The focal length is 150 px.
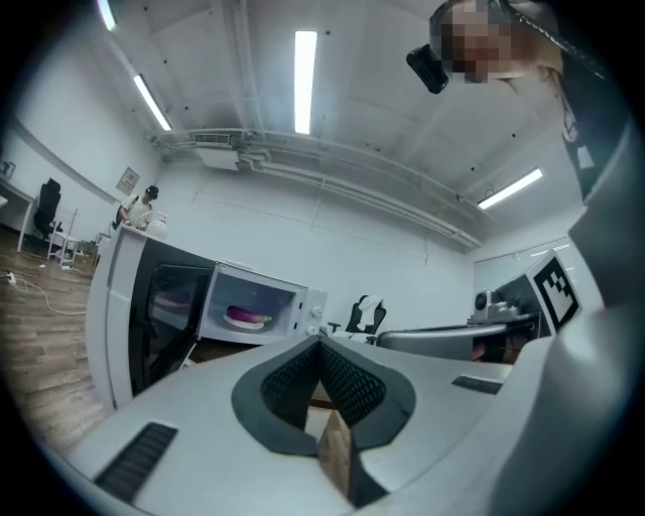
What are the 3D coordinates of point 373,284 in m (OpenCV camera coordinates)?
(0.883, 0.474, 2.602)

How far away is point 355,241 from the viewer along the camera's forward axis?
8.946 ft

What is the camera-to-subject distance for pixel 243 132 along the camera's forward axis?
2.010 metres

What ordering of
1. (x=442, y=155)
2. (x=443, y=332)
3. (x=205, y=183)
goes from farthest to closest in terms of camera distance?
(x=205, y=183) > (x=442, y=155) > (x=443, y=332)

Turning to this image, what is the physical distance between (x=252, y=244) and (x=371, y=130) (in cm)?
285.9

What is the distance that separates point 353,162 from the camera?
96.62 inches

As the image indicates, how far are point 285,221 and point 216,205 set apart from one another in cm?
148.0

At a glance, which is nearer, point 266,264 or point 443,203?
point 266,264

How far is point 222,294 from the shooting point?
60.0 cm

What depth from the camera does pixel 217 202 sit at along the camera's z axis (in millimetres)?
2562

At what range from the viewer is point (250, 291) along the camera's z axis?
0.672 meters

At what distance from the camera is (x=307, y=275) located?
2501 millimetres

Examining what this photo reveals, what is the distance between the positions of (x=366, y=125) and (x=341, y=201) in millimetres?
1437

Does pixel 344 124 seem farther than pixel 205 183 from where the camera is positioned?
No

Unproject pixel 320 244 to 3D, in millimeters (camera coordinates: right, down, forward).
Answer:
(-43, -237, 2639)

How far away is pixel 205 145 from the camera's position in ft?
6.705

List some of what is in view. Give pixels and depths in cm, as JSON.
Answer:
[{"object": "eggplant", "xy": [246, 315], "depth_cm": 50.2}]

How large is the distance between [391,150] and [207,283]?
10.833 ft
